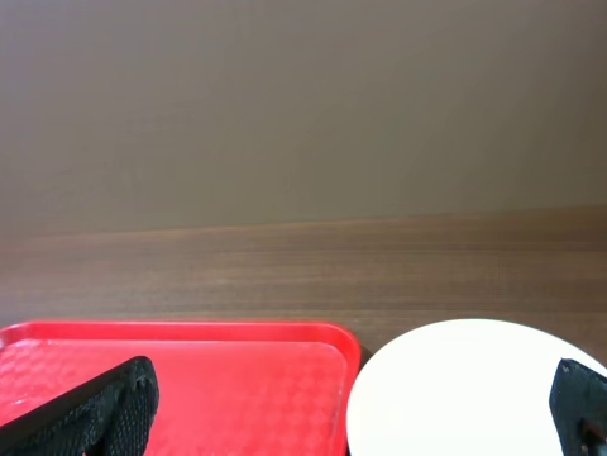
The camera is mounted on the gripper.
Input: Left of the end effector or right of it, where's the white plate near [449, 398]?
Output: right
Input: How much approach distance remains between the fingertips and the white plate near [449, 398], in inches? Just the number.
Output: 6
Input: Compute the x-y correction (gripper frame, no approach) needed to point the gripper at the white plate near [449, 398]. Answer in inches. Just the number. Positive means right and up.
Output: [3, -7]
